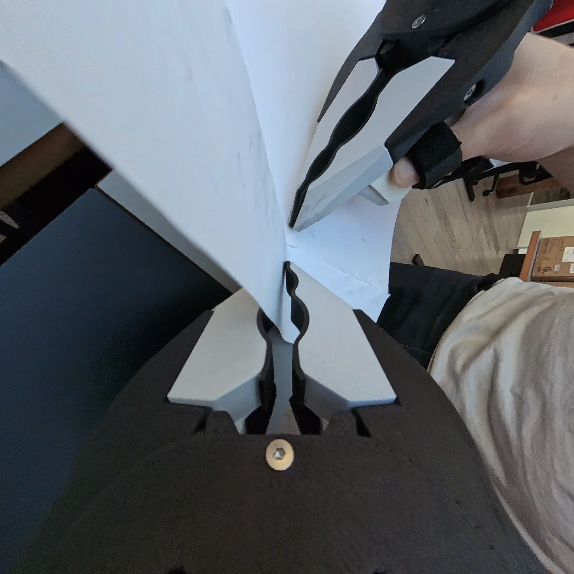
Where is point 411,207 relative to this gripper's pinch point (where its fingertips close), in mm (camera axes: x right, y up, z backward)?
(984, 614, -1754)

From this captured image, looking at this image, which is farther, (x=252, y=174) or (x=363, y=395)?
(x=252, y=174)

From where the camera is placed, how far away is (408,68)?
0.388ft

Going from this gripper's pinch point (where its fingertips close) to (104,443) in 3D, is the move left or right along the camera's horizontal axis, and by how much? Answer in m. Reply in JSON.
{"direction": "left", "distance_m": 0.042}

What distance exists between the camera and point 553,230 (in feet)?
11.980

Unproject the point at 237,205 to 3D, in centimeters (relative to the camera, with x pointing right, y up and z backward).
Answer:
(-2.5, 4.1, -12.2)

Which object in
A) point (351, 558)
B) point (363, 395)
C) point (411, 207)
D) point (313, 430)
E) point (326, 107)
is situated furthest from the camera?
point (411, 207)

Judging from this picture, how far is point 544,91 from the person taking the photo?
0.118m

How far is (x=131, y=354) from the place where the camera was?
112 mm

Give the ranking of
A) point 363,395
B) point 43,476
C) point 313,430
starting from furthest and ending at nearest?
point 313,430 → point 43,476 → point 363,395

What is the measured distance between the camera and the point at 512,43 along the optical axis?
95 mm

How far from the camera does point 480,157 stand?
0.577 feet

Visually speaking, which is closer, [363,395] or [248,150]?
[363,395]

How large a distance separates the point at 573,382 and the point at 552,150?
0.777ft

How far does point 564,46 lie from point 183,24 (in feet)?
0.622

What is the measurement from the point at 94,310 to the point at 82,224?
0.036m

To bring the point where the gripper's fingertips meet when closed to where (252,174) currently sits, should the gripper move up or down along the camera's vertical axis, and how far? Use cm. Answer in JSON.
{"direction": "up", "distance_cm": 4.8}

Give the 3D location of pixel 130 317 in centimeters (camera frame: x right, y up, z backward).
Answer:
(-7.2, -1.4, -11.1)

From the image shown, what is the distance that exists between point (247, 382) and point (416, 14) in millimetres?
188

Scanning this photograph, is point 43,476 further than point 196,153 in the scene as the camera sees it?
Yes

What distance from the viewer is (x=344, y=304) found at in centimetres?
9.8

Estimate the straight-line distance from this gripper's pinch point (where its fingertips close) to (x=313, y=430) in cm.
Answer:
12.2

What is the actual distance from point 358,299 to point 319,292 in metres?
0.114

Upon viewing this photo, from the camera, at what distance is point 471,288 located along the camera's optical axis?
379 millimetres

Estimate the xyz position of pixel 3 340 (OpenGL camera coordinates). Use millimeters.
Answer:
(-104, -20, -88)

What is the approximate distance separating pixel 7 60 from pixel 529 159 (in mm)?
251

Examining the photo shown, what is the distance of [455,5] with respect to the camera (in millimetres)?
107
